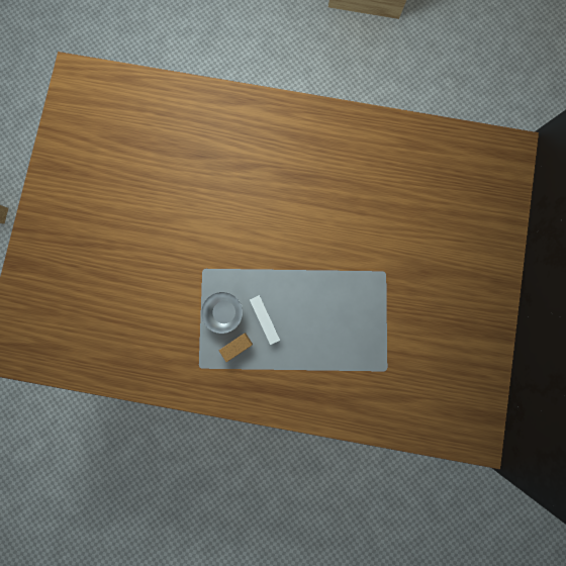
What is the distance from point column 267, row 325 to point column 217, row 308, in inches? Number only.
5

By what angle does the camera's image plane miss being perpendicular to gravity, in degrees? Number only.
5

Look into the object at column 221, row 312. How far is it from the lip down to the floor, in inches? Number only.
1

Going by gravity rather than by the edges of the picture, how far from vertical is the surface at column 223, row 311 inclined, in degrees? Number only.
90

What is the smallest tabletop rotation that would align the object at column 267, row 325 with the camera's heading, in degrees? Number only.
26

